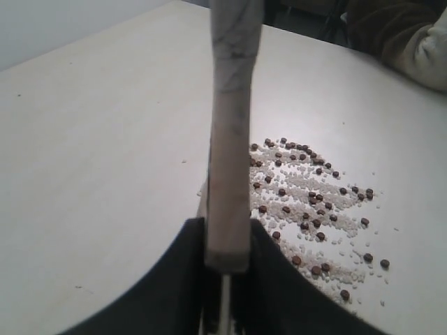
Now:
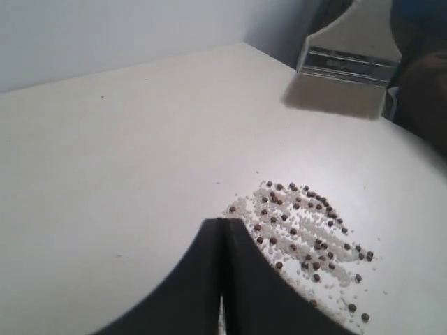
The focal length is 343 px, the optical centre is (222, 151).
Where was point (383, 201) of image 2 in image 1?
[365, 131]
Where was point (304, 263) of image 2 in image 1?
[303, 224]
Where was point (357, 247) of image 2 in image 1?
[353, 188]
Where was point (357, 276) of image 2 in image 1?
[362, 220]
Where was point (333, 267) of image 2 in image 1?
[335, 219]
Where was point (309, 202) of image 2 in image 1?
[291, 155]
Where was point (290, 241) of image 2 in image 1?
[280, 204]
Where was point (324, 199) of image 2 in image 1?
[305, 147]
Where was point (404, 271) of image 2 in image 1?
[408, 200]
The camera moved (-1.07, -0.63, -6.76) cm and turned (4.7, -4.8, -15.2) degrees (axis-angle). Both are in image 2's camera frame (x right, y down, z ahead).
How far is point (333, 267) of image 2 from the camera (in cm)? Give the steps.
Match in image 1: (335, 219)
Lens distortion: small
Corrected for the turn = (335, 219) rotated by (-4.7, 4.8, 15.2) degrees = (344, 284)
Shift in y = 284 - 267 = 17 px
Pixels from centre = 284 - 151 = 133 px
Depth = (focal length * move down - pixels from centre * move ahead) / shift = (343 * (-0.63) - 133 * (-6.76)) / 17 = (-216.09 - (-899.08)) / 17 = 682.99 / 17 = 40.2 cm
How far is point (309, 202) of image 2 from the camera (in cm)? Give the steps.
Match in image 1: (291, 155)
Lens distortion: small
Corrected for the turn = (291, 155) rotated by (-4.7, 4.8, 15.2) degrees = (314, 206)
Shift in x = 314 - 309 = 5 px, too small to triangulate
Depth ~ 47.9 cm
